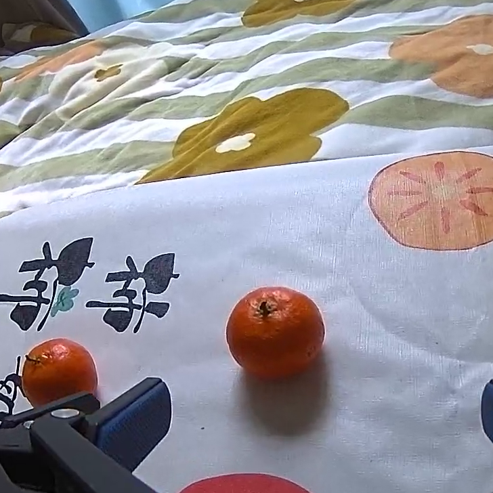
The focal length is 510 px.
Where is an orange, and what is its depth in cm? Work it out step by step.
Location: (273, 328)
Edges: (225, 332), (324, 332)
Size in pixels = 324 − 225 = 99 px
Real size ≈ 3.9 cm
Distance = focal length × real size / size in pixels = 510 × 3.9 / 99 = 20.1 cm
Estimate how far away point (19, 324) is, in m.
0.256
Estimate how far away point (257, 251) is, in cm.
25.9
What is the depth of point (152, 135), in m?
0.743
